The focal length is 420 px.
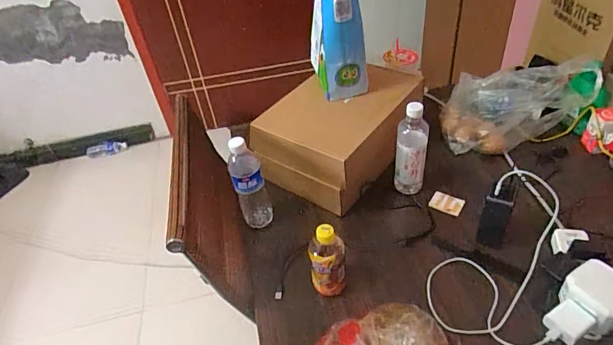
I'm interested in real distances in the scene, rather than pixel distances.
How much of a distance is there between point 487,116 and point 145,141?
207.8cm

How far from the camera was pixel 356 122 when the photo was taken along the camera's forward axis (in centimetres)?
94.8

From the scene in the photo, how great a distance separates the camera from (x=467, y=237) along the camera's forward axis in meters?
0.84

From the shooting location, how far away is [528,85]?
3.311ft

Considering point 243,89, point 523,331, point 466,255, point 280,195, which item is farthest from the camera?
point 243,89

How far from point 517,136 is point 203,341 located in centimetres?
133.6

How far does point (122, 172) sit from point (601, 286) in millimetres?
2448

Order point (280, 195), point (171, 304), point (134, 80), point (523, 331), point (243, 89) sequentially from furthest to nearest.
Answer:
point (243, 89) → point (134, 80) → point (171, 304) → point (280, 195) → point (523, 331)

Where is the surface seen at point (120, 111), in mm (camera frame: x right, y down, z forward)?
(-1087, -358, 2425)

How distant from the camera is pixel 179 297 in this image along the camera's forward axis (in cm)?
174.7

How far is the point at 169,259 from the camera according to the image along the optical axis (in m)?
1.86

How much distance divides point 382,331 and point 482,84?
0.66 metres

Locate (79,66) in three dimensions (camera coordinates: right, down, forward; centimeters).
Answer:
(-121.6, -56.7, 222.9)

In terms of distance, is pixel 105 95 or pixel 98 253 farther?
pixel 105 95

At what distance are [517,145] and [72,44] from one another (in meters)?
2.15

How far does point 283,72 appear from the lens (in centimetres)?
244.8

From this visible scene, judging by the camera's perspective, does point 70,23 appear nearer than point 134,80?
Yes

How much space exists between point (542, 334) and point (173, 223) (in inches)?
23.86

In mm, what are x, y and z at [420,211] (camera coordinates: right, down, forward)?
(250, 85, 911)

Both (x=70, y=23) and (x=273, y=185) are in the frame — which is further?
(x=70, y=23)

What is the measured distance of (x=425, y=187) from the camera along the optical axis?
0.95 metres

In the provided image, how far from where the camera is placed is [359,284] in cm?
80.2

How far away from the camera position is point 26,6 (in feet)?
6.56
